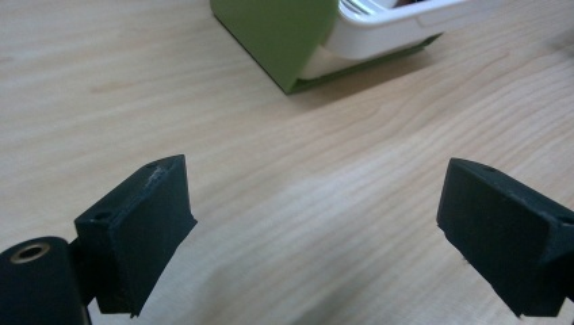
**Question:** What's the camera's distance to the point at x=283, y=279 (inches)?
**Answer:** 4.7 in

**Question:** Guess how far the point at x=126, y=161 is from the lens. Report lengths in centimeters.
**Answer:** 14.5 cm

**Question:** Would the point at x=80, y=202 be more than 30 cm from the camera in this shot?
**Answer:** no

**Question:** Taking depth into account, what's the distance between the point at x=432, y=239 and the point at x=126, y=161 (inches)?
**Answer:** 6.0 in

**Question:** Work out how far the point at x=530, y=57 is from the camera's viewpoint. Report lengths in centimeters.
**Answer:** 24.6 cm

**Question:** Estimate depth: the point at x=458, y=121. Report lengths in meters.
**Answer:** 0.187 m

